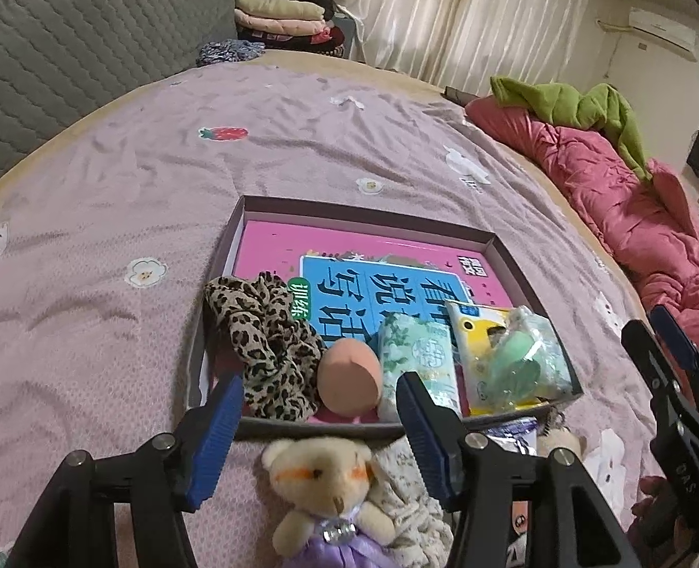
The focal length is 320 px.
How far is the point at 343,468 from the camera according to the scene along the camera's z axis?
0.14 m

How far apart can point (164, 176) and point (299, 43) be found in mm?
1558

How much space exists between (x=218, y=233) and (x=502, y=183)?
539 millimetres

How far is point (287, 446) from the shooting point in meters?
0.15

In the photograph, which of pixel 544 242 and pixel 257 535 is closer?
pixel 257 535

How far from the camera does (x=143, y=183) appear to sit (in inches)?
11.88

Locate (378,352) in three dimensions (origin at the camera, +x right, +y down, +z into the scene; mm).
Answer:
(20, 46, 212)

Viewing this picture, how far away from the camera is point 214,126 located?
43.4cm

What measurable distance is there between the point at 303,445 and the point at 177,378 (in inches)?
3.85

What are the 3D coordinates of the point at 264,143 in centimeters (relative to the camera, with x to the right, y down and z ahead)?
(-12.1, -21.0, 42.5)

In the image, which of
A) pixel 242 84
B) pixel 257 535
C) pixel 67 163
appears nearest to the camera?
pixel 257 535

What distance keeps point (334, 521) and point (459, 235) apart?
324mm

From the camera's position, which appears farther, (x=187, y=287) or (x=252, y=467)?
(x=187, y=287)

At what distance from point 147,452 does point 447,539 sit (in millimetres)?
174

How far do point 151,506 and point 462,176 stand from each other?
575mm

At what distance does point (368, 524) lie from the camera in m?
0.13

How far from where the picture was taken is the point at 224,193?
0.33m

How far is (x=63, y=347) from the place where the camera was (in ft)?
0.52

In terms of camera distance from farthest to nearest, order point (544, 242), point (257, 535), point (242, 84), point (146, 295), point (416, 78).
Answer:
point (416, 78) > point (242, 84) > point (544, 242) > point (146, 295) > point (257, 535)

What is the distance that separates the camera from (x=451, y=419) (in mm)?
86

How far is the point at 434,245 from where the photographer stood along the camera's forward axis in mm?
359

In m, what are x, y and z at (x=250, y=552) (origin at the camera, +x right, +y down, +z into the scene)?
(-0.050, 0.145, 0.119)
